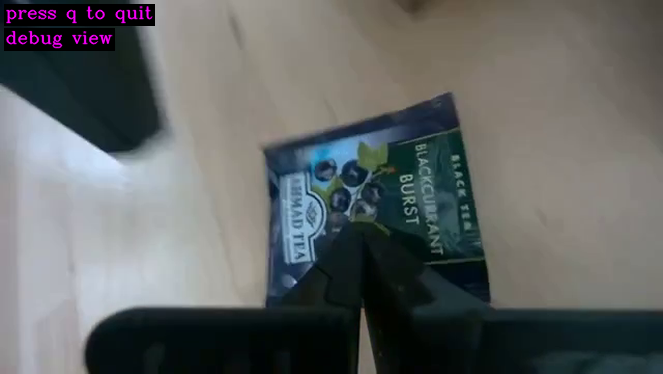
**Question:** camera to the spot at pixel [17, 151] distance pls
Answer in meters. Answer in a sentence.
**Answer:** The estimated depth of the spot at pixel [17, 151] from the camera is 0.241 m.

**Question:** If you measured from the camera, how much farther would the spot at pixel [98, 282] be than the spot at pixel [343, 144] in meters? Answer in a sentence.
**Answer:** The range offset of the spot at pixel [98, 282] beyond the spot at pixel [343, 144] is 0.042 m.

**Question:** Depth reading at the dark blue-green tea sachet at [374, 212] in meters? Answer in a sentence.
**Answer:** Relative to the camera, the dark blue-green tea sachet at [374, 212] sits at a depth of 0.114 m.

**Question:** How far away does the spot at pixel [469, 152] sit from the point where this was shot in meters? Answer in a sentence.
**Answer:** From where the picture was taken, the spot at pixel [469, 152] is about 0.112 m away.

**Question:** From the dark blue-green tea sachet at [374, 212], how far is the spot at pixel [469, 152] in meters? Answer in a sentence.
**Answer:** The distance of the dark blue-green tea sachet at [374, 212] from the spot at pixel [469, 152] is about 0.037 m.

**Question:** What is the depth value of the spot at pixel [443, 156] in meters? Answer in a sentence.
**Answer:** The distance from the camera to the spot at pixel [443, 156] is 0.110 m.

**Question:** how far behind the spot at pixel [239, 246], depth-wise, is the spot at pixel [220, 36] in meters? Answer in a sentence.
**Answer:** How much farther the spot at pixel [220, 36] is than the spot at pixel [239, 246] from the camera: 0.039 m.

